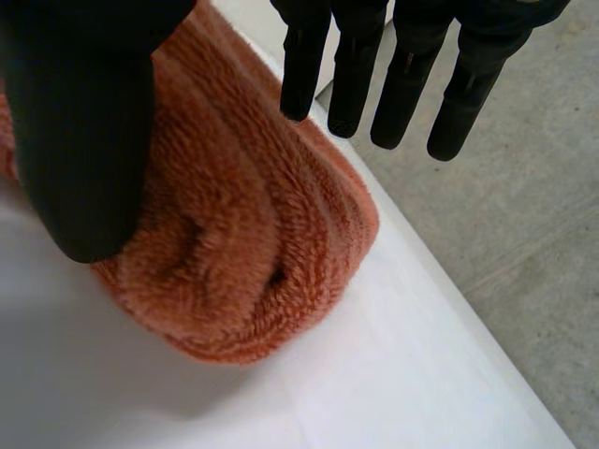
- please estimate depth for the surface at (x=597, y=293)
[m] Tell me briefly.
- From where the picture was taken, the surface at (x=597, y=293) is about 0.513m away.
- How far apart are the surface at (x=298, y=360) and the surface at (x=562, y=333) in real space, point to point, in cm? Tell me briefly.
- Straight-line distance, the surface at (x=298, y=360) to the surface at (x=562, y=333): 53.7cm.
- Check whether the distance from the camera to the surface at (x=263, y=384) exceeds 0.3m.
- No
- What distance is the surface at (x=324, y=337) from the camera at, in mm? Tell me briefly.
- The surface at (x=324, y=337) has a depth from the camera of 190mm.
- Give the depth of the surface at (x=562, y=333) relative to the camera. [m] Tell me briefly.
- The surface at (x=562, y=333) lies at roughly 0.527m from the camera.
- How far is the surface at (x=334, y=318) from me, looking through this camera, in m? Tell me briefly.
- The surface at (x=334, y=318) is at a depth of 0.211m.
